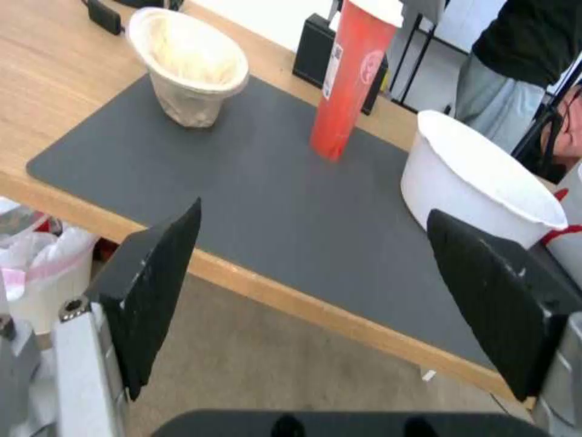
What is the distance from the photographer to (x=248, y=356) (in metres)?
1.14

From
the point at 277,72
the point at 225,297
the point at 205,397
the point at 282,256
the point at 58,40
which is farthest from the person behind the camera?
the point at 225,297

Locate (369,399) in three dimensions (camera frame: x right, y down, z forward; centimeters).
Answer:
(32.5, 55.3, 120.4)

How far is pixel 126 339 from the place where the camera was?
7.9 cm

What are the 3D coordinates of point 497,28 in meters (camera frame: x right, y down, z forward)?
(0.902, -0.619, 1.277)

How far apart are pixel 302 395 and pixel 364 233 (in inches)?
34.88

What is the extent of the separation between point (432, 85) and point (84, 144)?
131.39 inches

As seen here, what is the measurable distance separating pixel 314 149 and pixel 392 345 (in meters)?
0.26

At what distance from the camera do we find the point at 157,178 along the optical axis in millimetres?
306

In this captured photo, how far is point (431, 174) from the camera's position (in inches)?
15.88

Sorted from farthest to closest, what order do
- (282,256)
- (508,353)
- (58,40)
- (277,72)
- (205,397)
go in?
(205,397)
(277,72)
(58,40)
(282,256)
(508,353)

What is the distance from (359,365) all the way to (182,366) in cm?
73.5

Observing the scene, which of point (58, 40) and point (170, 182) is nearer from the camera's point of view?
point (170, 182)

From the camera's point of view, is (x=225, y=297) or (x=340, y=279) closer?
(x=340, y=279)

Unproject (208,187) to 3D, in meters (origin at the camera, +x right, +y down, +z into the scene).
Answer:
(-0.089, -0.026, 0.325)

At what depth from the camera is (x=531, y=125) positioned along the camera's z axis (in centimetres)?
132.3

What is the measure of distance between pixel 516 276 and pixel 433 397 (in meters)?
1.49

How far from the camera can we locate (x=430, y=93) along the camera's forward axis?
3.06m

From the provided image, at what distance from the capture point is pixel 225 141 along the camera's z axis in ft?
1.30

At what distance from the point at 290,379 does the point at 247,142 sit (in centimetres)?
90.8

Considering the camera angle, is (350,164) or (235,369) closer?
(350,164)

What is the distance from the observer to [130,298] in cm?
8.0

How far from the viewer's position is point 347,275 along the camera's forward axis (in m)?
0.31
